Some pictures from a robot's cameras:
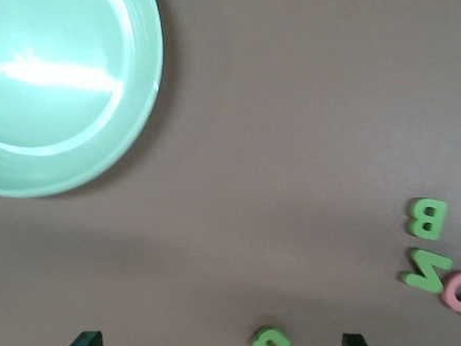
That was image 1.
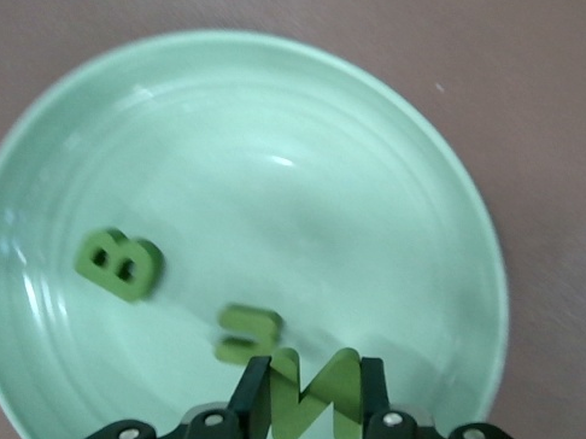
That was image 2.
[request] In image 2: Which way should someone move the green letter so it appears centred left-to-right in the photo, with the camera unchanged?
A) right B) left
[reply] A) right
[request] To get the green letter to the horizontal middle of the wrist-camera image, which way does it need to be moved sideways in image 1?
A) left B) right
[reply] A) left
